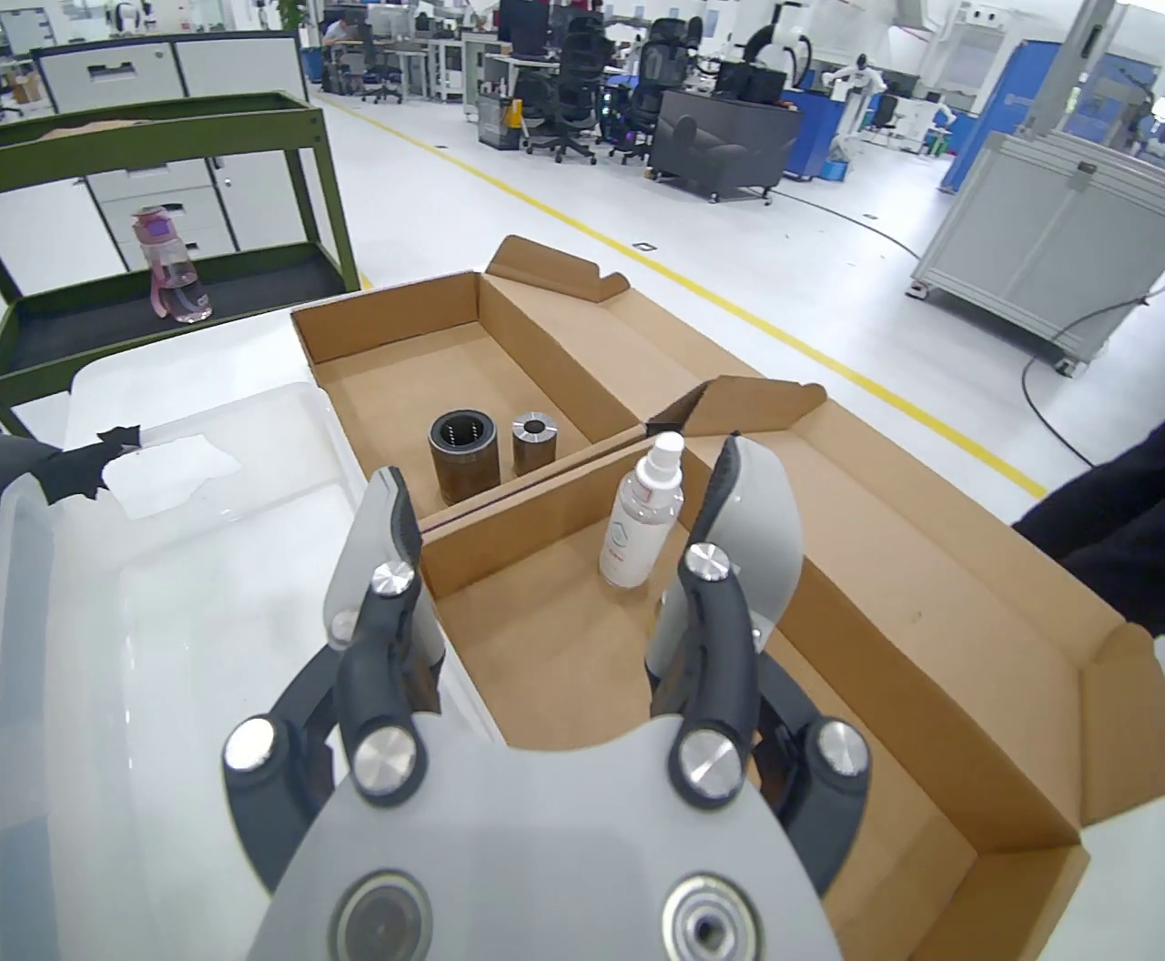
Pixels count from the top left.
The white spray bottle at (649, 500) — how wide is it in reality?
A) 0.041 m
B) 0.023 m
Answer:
A
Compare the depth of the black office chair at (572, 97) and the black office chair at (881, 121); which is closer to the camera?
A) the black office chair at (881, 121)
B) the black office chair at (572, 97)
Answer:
B
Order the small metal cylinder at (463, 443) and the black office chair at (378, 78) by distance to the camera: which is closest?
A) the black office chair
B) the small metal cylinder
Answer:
B
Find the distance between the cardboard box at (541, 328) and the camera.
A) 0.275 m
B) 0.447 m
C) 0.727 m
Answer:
B
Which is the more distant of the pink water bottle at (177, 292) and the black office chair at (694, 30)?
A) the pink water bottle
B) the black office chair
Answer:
B
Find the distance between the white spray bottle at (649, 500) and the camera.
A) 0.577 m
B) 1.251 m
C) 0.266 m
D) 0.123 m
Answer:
C
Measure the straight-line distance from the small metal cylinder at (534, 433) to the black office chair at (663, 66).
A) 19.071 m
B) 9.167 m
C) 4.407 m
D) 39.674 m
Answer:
C
